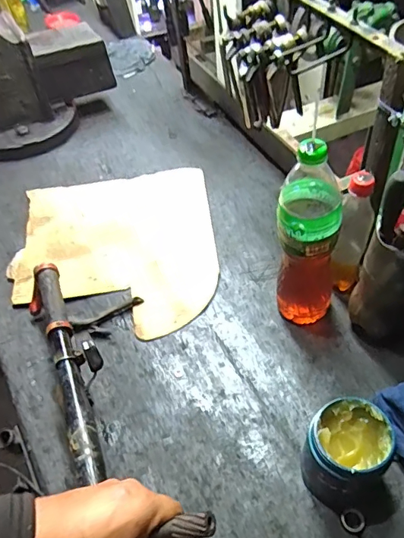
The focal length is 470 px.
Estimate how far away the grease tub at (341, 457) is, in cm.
53.0
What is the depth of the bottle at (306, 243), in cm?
61.3
